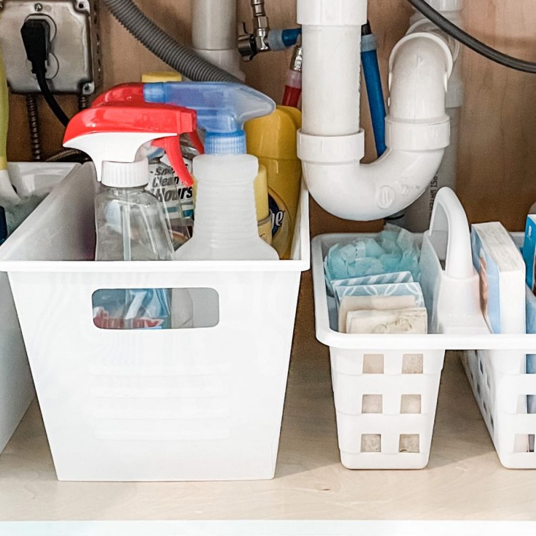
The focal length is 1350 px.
From where the picture was taken, the clear spray bottle at [130, 199] is about 98 cm away.
Judging by eye, the white pvc pipe elbow at [341, 71] is 102 cm from the camera.
